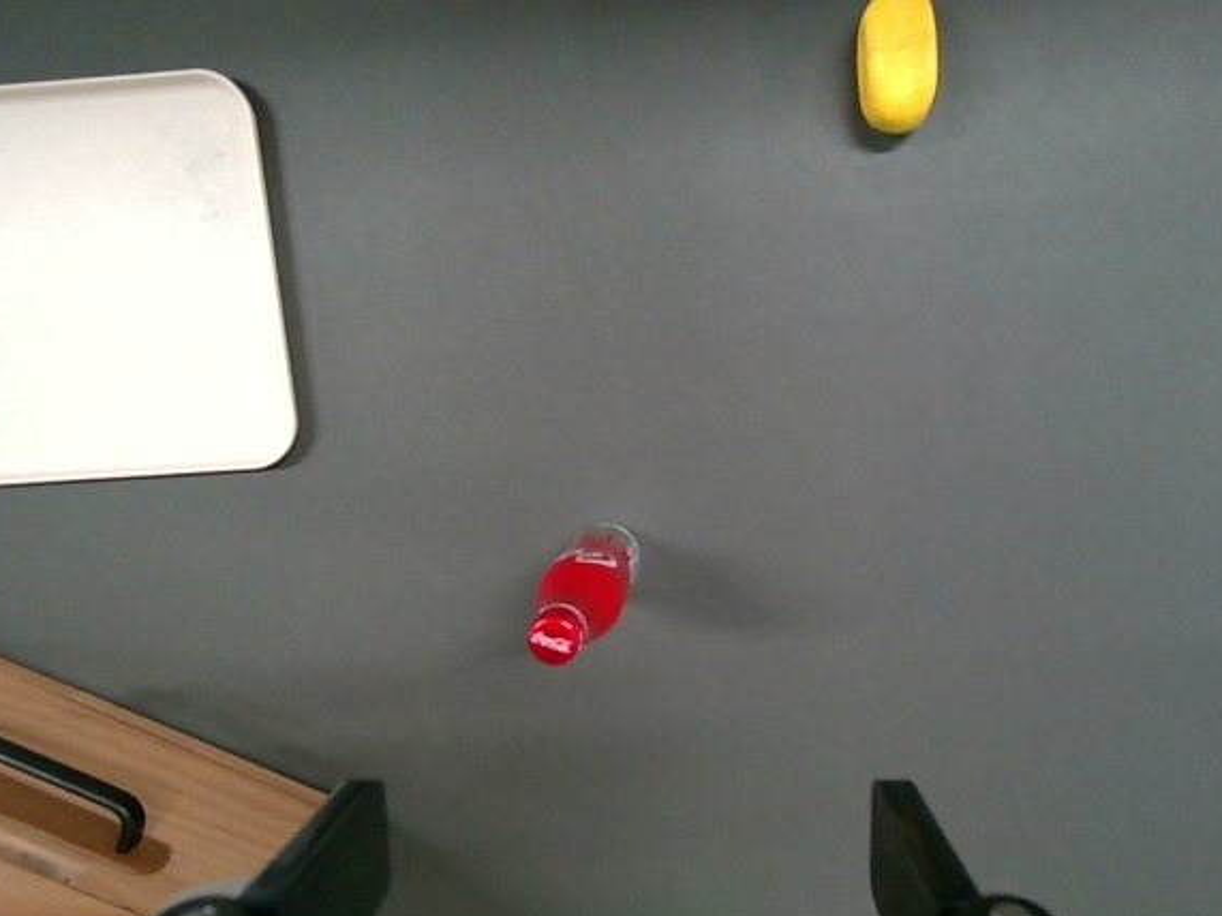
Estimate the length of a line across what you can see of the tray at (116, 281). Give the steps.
True size ≈ 27.5 cm
Edges: (115, 77), (139, 478)
Apparent size = √((139 − 115)² + (478 − 77)²) = 402 px
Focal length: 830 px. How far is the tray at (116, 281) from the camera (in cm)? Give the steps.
Distance from the camera = focal length × true size ÷ apparent size = 830 × 27.5 ÷ 402 = 56.8 cm
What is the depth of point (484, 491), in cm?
59.6
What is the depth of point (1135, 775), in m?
0.621
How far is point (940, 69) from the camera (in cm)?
53.9
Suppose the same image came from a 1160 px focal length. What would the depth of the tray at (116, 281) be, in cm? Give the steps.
Distance from the camera = focal length × true size ÷ apparent size = 1160 × 27.5 ÷ 402 = 79.4 cm
